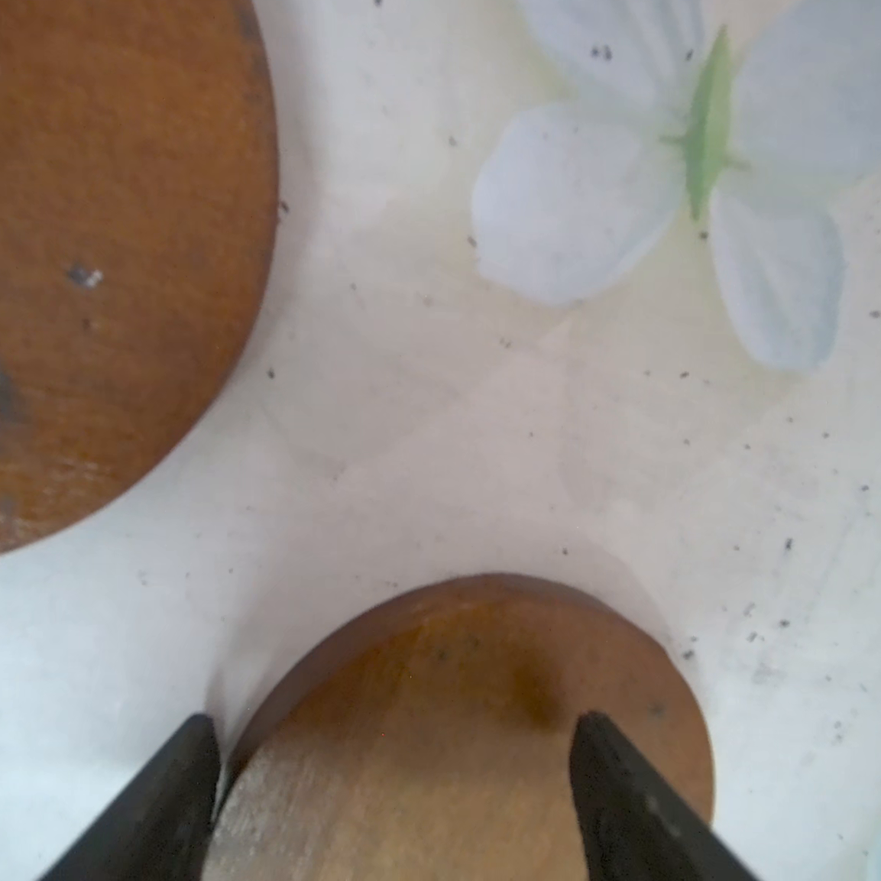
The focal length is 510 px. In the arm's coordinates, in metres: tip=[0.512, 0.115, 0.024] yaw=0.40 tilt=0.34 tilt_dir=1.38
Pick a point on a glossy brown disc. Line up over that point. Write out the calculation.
Glossy brown disc: pixel (403, 752)
Going straight down, the gripper lands at: (390, 743)
Gap right in the image ≈ 0.002 m
Gap up in the image ≈ -0.001 m
Image right, in the arm's axes = (cos(yaw), sin(yaw)) = (cos(0.40), sin(0.40)) = (0.921, 0.389)
Image up, in the arm's axes = (-sin(yaw), cos(yaw)) = (-0.389, 0.921)
Move = gap right × image right + gap up × image up = 0.002 × (0.921, 0.389) + (-0.001) × (-0.389, 0.921) = (0.002, 0.000) m
Goal = tip + move = (0.512, 0.115) + (0.002, 0.000) = (0.514, 0.115) m
Distance to move = √(0.002² + 0.000²) = 0.002 m
Lined up to begin with (within 0.02 m)? 0.002 < 0.02, so yes
